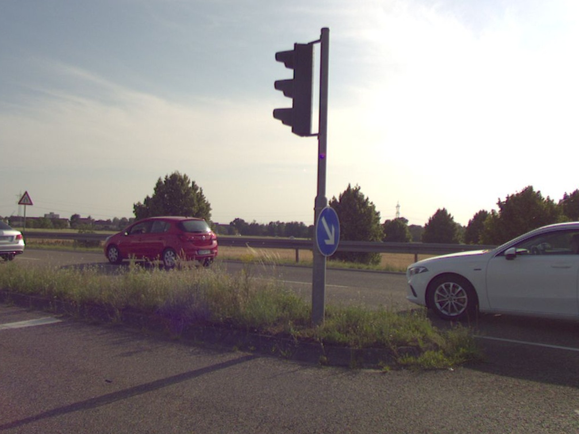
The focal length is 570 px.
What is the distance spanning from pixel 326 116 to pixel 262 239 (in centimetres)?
1291

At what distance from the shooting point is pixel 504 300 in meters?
8.16

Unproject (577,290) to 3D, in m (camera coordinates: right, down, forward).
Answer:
(3.58, 0.89, 7.68)

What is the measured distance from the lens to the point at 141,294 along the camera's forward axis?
27.9ft

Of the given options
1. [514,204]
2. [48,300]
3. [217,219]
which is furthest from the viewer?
[514,204]

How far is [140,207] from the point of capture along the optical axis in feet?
118

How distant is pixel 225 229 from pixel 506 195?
33.3 metres

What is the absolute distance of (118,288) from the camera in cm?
815

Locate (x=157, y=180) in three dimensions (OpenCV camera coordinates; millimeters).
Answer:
(-8536, -2273, 36333)

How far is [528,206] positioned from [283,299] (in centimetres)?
3928

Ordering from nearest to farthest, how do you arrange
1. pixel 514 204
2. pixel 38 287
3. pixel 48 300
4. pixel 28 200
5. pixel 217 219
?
pixel 48 300
pixel 38 287
pixel 217 219
pixel 28 200
pixel 514 204

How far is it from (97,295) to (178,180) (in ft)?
92.4

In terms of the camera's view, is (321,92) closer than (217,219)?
Yes

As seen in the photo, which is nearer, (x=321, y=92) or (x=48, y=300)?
(x=321, y=92)

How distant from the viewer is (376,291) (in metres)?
12.0

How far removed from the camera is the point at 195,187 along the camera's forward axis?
120 ft

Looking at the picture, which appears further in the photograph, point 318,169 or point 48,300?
point 48,300

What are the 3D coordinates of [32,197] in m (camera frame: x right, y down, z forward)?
(-13.72, -1.02, 29.24)

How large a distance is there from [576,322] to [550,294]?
1.49 ft

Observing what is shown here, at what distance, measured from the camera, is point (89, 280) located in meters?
8.56

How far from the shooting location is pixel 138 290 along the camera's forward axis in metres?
8.70

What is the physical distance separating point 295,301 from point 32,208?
25.4 m

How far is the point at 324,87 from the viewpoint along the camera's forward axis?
7.06m
